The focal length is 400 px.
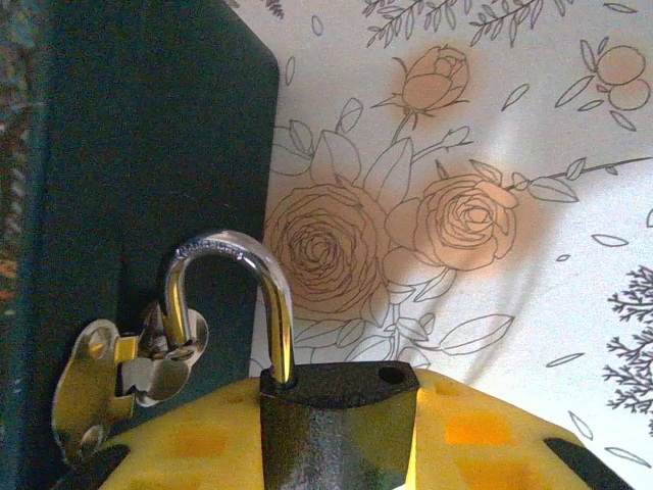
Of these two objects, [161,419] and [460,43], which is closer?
[161,419]

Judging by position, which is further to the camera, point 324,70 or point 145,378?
point 324,70

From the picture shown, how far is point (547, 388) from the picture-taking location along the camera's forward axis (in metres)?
0.10

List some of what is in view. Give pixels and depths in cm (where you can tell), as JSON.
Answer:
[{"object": "silvery hasp", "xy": [112, 383], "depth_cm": 6.8}, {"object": "blue tin", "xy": [122, 153], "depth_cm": 6.8}, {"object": "shackle", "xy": [219, 250]}, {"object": "padlock", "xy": [337, 413], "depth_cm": 7.1}]

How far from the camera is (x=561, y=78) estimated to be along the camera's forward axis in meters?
0.10

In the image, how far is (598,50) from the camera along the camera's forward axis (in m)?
0.10

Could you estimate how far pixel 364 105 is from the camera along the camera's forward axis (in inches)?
4.55

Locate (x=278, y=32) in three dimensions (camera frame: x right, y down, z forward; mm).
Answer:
(-16, -66, 123)

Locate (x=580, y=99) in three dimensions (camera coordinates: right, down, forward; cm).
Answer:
(6.4, -3.7, 10.0)

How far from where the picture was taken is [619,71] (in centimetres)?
9.8

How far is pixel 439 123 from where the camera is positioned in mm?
110

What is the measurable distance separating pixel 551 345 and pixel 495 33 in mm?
84

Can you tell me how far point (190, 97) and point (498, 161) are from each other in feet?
0.26

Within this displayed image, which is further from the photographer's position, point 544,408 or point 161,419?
point 544,408

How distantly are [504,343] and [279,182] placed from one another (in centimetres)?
7.9

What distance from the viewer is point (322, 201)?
4.69 inches

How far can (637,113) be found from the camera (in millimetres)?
97

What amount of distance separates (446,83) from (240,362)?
10.0 centimetres
